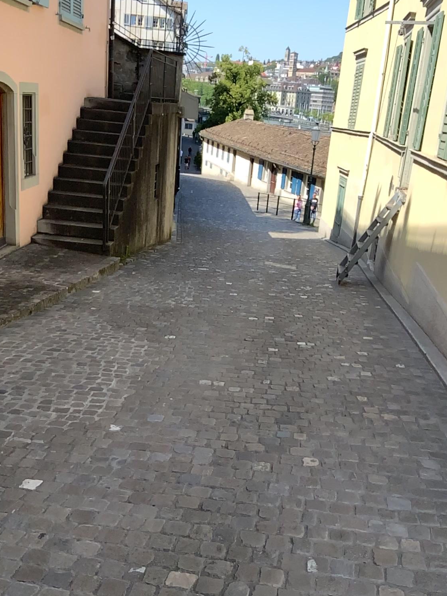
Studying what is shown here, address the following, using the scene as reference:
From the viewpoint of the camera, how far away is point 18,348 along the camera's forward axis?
4847mm

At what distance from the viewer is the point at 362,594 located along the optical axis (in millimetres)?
2222

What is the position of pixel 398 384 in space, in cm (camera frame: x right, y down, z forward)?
(124, 61, 449)

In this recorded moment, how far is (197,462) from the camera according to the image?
10.3 ft

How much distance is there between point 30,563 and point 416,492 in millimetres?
1695

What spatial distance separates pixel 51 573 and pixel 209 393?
195 cm

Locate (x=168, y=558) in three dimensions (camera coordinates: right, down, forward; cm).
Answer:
(-21, 97, 238)

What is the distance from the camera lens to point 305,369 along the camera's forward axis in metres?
4.70

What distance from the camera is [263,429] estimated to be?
11.7ft

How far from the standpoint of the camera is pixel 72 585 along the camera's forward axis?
2.22 m

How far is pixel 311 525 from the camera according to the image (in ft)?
8.60

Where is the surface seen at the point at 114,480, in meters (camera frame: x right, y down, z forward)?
(-0.50, 0.83, 2.93)

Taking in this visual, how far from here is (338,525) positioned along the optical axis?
263 cm

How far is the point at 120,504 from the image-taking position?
273 cm
